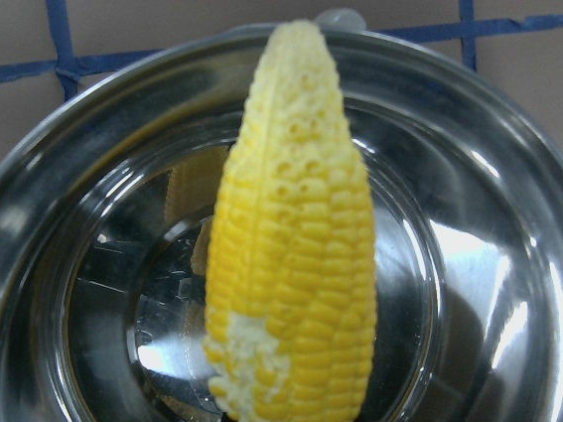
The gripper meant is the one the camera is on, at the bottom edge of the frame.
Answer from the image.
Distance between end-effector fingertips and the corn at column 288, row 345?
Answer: It's 64 millimetres.
